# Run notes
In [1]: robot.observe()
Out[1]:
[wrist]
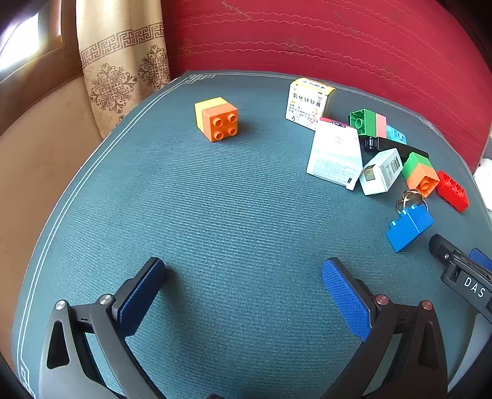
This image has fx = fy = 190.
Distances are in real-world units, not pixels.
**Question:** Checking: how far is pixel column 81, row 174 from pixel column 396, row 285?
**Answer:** Going straight from pixel column 81, row 174 to pixel column 396, row 285 covers 34.3 centimeters.

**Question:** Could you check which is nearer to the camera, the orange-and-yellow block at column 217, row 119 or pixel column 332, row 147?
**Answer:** Between the orange-and-yellow block at column 217, row 119 and pixel column 332, row 147, the lens is nearest to pixel column 332, row 147.

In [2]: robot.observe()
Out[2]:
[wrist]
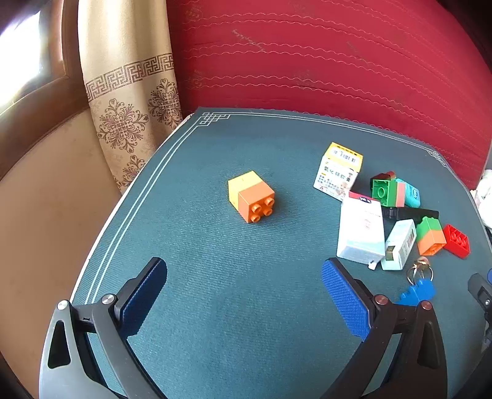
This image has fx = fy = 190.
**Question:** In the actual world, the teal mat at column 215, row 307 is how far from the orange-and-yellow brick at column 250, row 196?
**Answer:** The real-world distance between the teal mat at column 215, row 307 and the orange-and-yellow brick at column 250, row 196 is approximately 10.6 centimeters.

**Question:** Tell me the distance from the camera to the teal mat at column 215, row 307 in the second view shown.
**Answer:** The distance between the camera and the teal mat at column 215, row 307 in the second view shown comes out to 14.2 centimeters.

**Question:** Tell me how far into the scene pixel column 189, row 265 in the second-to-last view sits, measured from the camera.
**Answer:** Seen from the camera, pixel column 189, row 265 in the second-to-last view lies at a depth of 11.3 centimeters.

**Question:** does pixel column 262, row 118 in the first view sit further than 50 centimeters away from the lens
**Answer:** Nope.

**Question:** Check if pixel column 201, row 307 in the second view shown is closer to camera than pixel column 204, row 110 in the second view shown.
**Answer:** Yep.

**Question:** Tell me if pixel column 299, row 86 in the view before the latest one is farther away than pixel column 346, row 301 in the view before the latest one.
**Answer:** Yep.

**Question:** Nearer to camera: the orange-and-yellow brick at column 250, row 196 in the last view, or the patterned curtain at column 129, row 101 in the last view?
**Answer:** Measured from the camera, the closer of the orange-and-yellow brick at column 250, row 196 in the last view and the patterned curtain at column 129, row 101 in the last view is the orange-and-yellow brick.

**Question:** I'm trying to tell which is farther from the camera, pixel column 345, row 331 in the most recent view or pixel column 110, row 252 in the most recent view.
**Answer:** For pixel column 345, row 331 in the most recent view versus pixel column 110, row 252 in the most recent view, the deeper object is pixel column 110, row 252 in the most recent view.

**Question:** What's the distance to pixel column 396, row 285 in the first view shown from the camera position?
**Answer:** The picture puts pixel column 396, row 285 in the first view shown at a depth of 9.5 centimeters.

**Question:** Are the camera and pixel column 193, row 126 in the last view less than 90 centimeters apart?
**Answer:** Yep.

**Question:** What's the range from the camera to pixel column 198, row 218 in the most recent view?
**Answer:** The camera depth at pixel column 198, row 218 in the most recent view is 20.7 centimeters.

